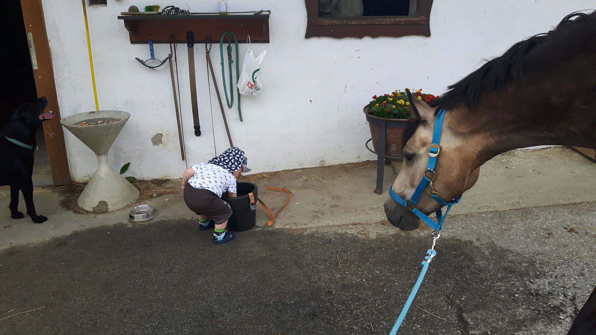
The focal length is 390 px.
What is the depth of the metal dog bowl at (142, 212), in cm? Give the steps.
Opposite edges: (128, 216), (157, 212)
True size ≈ 27.9 cm
Apparent size = √((157 - 128)² + (216 - 212)²) = 29 px
Depth = focal length × true size / apparent size = 390 × 27.9 / 29 = 375.2 cm
